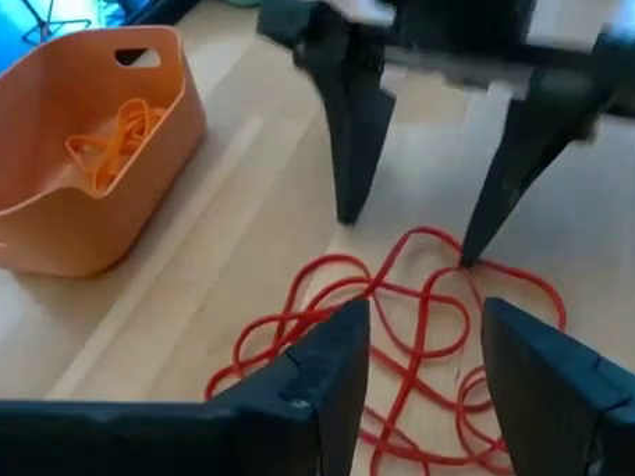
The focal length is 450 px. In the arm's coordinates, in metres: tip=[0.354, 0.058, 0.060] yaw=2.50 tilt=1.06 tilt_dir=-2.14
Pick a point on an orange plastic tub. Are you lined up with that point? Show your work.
Orange plastic tub: at (17, 209)
Spot straight below the gripper: (434, 422)
Gap right in the picture ≈ -0.156 m
Gap up in the picture ≈ 0.070 m
Picture right, in the arm's axes = (cos(yaw), sin(yaw)) = (cos(2.50), sin(2.50)) = (-0.801, 0.598)
Picture up, in the arm's axes = (-sin(yaw), cos(yaw)) = (-0.598, -0.801)
Move = gap right * picture right + gap up * picture up = -0.156 * (-0.801, 0.598) + 0.070 * (-0.598, -0.801) = (0.083, -0.149) m
New position = tip + move = (0.354, 0.058) + (0.083, -0.149) = (0.437, -0.091) m
Length of the move = sqrt(0.083^2 + (-0.149)^2) = 0.171 m
Lined up (within 0.02 m)? 0.171 >= 0.02, so no
